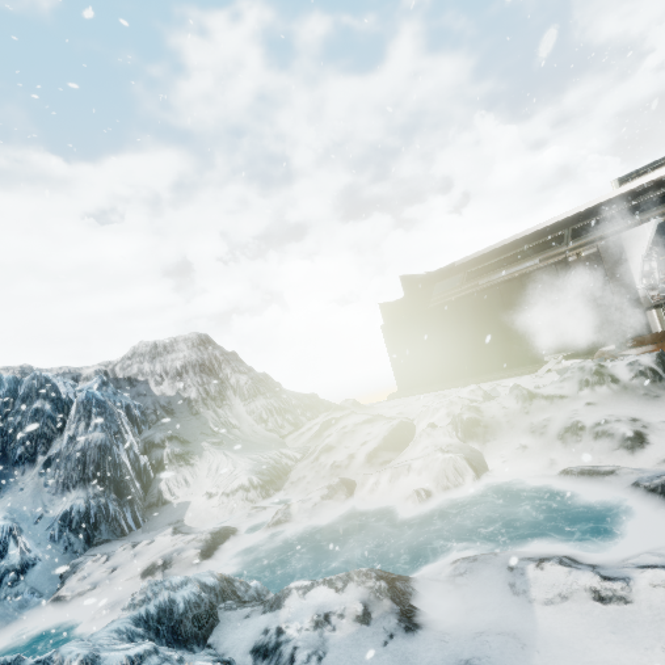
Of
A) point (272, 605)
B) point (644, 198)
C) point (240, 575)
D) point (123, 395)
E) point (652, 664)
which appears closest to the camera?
point (652, 664)

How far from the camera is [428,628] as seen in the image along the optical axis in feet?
11.5

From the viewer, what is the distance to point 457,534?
19.0 ft

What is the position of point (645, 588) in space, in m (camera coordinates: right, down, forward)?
(2.43, 1.98, 3.11)

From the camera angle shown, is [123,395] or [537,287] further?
[123,395]

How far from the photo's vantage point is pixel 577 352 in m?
11.0

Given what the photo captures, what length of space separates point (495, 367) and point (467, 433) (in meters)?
5.87

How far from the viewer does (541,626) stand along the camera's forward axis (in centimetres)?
320

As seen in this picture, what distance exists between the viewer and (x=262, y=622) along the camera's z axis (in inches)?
156

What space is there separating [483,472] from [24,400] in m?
13.3

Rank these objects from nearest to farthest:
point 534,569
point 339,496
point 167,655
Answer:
point 167,655
point 534,569
point 339,496

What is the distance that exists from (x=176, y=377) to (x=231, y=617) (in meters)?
12.8

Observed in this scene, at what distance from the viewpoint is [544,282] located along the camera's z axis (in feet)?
38.8

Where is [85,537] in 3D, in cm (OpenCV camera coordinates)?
(-511, 428, 887)

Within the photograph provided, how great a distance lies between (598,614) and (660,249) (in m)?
18.1

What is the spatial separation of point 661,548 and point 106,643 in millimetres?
4971

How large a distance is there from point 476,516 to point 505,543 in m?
1.26

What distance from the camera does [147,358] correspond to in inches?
670

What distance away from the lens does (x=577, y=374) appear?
313 inches

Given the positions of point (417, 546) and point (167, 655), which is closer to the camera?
point (167, 655)

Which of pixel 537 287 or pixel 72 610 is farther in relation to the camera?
pixel 537 287

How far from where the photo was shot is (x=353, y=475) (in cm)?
871

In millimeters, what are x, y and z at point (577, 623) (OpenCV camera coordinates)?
(1879, 2232, 3092)
